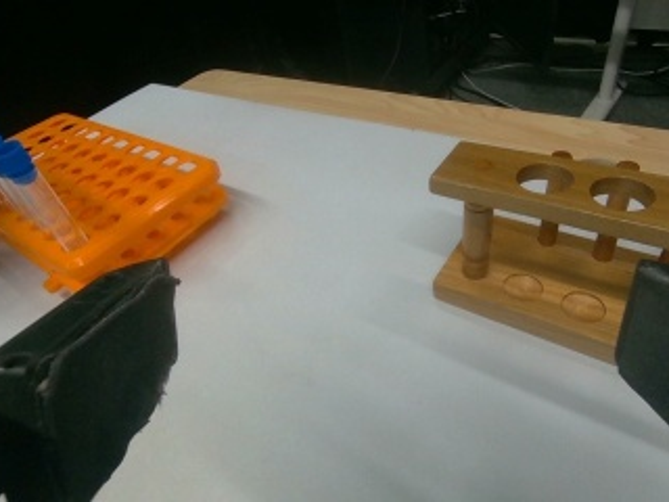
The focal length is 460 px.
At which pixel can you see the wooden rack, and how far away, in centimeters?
[626,222], 16.3 centimeters

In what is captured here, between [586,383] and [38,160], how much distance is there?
433 mm

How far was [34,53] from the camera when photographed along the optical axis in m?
1.010

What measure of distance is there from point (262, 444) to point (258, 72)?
158.1 cm

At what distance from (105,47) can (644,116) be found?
1.593m

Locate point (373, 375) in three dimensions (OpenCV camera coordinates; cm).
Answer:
(2.0, 6.4, 23.3)

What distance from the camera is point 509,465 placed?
18.9cm

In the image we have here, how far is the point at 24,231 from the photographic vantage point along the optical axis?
307mm

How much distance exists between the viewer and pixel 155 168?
33.9 centimetres

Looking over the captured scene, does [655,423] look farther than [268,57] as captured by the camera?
No

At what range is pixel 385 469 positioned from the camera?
19.8 cm

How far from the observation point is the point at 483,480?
187 millimetres

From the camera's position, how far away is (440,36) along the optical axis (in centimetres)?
166.3

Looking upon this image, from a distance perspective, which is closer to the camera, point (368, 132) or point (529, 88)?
point (368, 132)

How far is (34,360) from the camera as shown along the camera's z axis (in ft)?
0.182

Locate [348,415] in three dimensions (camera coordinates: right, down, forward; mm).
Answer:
(7, 80, 220)

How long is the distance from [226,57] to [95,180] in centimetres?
132.8

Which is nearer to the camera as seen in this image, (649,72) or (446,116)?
(446,116)
